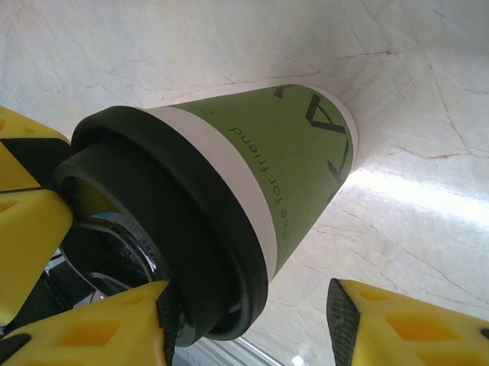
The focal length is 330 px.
Input: In the camera image, which one lacks the other on its left side: the cup at pixel x=293, y=155 or the lid at pixel x=176, y=222? Return JSON.
Output: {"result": "the lid"}
Input: If the cup at pixel x=293, y=155 rolls and bumps the lid at pixel x=176, y=222, does the lid at pixel x=176, y=222 get pushed left or right as the camera sees it? Return JSON.
Output: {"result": "left"}
Input: Rotating the picture 90 degrees counterclockwise, which would sit farther left, the cup at pixel x=293, y=155 or the lid at pixel x=176, y=222? Return JSON.
Output: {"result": "the cup"}
Input: Treated as a south-up map, would the lid at pixel x=176, y=222 lie to the south of the cup at pixel x=293, y=155? Return JSON.
Output: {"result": "no"}
